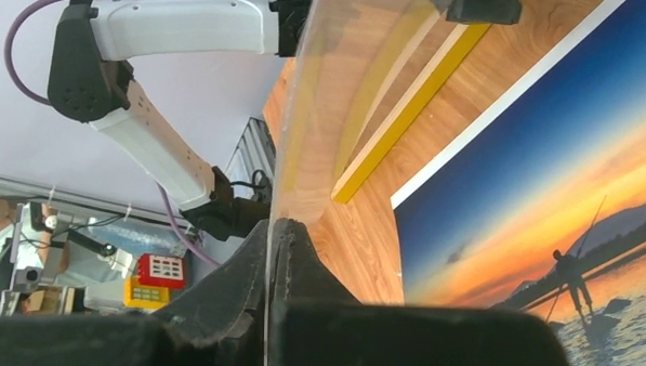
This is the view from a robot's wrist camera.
In terms of depth, which comes first from the camera: the spot at pixel [300, 247] or the spot at pixel [152, 224]? Reply in plain English. -> The nearer to the camera, of the spot at pixel [300, 247] and the spot at pixel [152, 224], is the spot at pixel [300, 247].
If you measured straight from the spot at pixel [188, 59] to the spot at pixel [106, 305] with a ruler, what would you get in cm? Reply in plain English. -> The vector from the spot at pixel [188, 59] to the spot at pixel [106, 305] has a length of 61.5 centimeters.
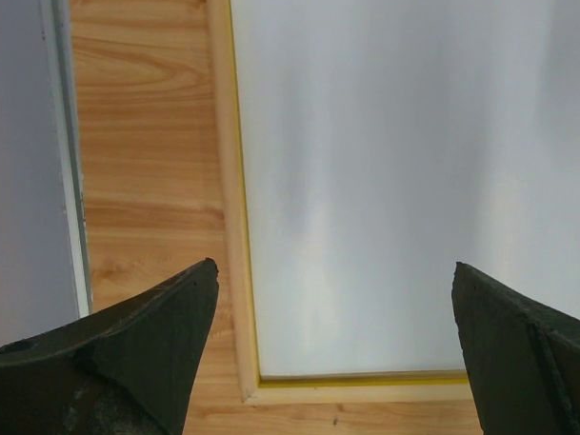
In terms of depth, which comes first from the camera: the spot at pixel [213, 300] or the spot at pixel [413, 92]? Reply in plain English. -> The nearer to the camera, of the spot at pixel [213, 300] and the spot at pixel [413, 92], is the spot at pixel [213, 300].
If you measured straight from the spot at pixel [354, 37] to the spot at pixel [413, 92] with a ruler, what would you get in cm? Reply in plain English. -> The vector from the spot at pixel [354, 37] to the spot at pixel [413, 92] has a length of 6.1 centimeters.
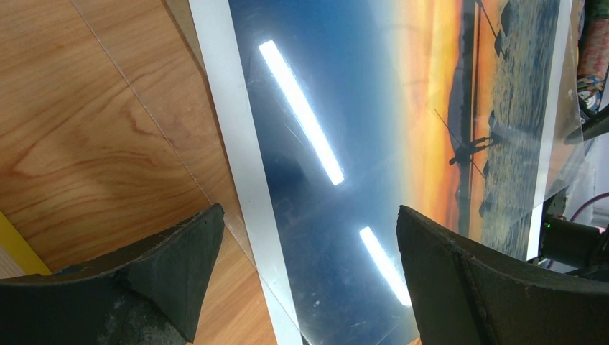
In terms of depth, which comes first from the camera: the spot at pixel [554, 19] or the spot at pixel [199, 20]? Reply in plain English. -> The nearer to the camera, of the spot at pixel [554, 19] and the spot at pixel [199, 20], is the spot at pixel [199, 20].
If you measured straight from the spot at pixel [556, 104] to the spot at pixel [199, 20] with a ruler, what would you get in cm? Reply in plain English. -> The vector from the spot at pixel [556, 104] to the spot at pixel [199, 20] has a length of 31.3 centimeters.
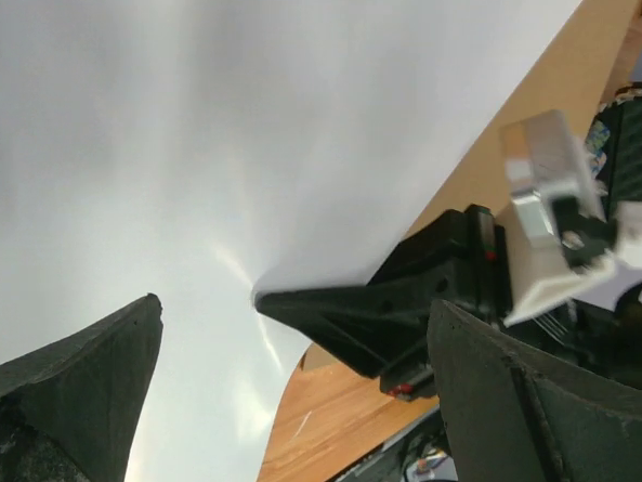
In terms of depth, which comes first from the camera: the spot at pixel [330, 385] or the spot at pixel [152, 161]? Reply in plain English. -> The nearer to the camera, of the spot at pixel [330, 385] and the spot at pixel [152, 161], is the spot at pixel [152, 161].
If you measured straight from the spot at pixel [43, 164] to the spot at pixel [119, 135] with a ruler, what would you get in cm? Reply in plain English. -> The vector from the spot at pixel [43, 164] to the spot at pixel [119, 135] has a length of 3.3 centimeters.
